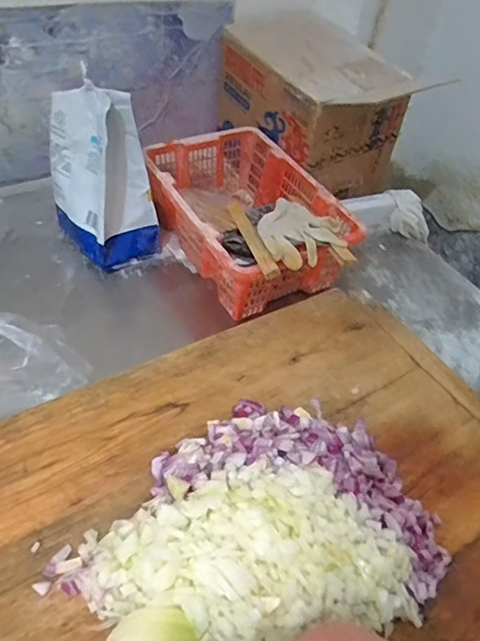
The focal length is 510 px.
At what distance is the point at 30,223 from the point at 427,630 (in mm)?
857

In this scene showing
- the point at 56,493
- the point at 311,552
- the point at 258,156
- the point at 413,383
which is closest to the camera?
the point at 311,552

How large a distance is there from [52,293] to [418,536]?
2.021 ft

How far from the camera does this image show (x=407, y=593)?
501 millimetres

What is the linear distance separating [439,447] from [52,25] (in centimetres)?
89.8

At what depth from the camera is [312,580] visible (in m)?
0.475

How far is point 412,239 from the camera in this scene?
1.006 metres

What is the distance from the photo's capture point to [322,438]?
590mm

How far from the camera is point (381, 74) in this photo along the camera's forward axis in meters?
0.917

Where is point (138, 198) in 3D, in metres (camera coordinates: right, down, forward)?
(-0.165, -0.199, 0.837)

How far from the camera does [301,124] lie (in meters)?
0.893

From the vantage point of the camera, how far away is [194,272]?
2.936ft

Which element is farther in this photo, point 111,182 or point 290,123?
point 290,123

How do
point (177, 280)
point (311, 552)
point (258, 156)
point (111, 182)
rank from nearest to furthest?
point (311, 552)
point (111, 182)
point (177, 280)
point (258, 156)

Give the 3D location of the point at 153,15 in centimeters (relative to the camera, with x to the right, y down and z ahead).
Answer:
(-15.9, -55.7, 94.1)

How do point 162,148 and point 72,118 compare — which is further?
point 162,148

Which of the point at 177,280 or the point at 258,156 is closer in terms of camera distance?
the point at 177,280

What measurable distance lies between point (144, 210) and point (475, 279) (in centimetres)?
84.4

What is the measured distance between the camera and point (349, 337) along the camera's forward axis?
733 millimetres

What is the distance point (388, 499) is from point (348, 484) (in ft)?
0.154

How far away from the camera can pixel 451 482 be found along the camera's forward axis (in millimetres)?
595

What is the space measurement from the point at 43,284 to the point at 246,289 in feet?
1.088

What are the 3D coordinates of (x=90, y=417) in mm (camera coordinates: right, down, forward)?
(-173, 112, 595)
